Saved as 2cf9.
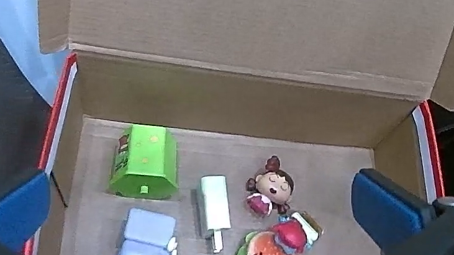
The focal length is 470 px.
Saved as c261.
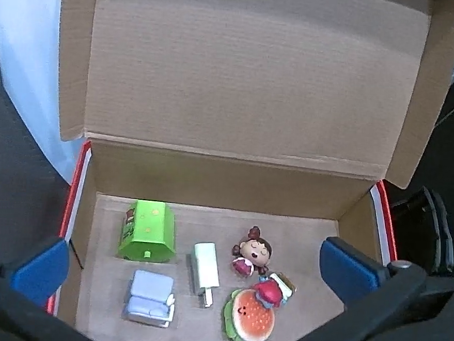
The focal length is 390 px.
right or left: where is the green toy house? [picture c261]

Left.

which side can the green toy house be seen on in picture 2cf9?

Left.

